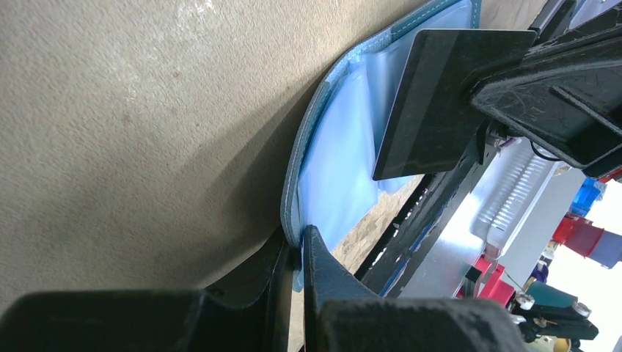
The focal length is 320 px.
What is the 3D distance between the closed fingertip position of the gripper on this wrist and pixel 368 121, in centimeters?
6.2

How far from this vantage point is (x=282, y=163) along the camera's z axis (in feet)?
0.436

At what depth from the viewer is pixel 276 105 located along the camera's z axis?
11.8 centimetres

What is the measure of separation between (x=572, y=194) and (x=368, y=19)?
283.0 cm

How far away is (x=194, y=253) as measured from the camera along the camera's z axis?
11.9cm

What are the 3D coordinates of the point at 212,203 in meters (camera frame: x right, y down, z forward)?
(-0.038, 0.009, 0.115)

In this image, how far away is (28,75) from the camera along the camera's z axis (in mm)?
65

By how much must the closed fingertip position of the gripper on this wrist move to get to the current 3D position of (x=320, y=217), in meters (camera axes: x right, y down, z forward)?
(0.010, -0.005, 0.005)

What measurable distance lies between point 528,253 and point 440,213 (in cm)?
239.5

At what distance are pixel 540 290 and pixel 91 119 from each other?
8.744 feet

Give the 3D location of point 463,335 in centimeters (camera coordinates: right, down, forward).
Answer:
(1.5, 1.5, 3.1)

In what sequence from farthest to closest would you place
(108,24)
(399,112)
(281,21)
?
1. (399,112)
2. (281,21)
3. (108,24)

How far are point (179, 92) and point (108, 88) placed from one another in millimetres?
18

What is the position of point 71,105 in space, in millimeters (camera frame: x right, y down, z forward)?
(-57, -17, 73)

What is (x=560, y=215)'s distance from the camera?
2246mm

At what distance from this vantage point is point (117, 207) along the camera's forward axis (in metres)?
0.090

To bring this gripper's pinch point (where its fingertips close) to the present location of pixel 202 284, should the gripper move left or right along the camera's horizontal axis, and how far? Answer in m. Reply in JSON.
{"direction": "left", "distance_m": 0.039}

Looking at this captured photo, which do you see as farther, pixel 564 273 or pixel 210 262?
pixel 564 273

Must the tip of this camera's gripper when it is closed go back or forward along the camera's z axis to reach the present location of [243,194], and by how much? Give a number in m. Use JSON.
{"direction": "back", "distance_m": 0.024}

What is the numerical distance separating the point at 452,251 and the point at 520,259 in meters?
2.190

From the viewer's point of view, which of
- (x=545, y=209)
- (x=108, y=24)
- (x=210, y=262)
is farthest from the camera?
(x=545, y=209)

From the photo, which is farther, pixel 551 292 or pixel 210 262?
pixel 551 292

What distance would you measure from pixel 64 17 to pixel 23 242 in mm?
55

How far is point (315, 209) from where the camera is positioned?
5.76 inches

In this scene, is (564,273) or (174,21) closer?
(174,21)

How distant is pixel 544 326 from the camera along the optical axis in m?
0.856

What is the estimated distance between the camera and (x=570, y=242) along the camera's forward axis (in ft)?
7.381
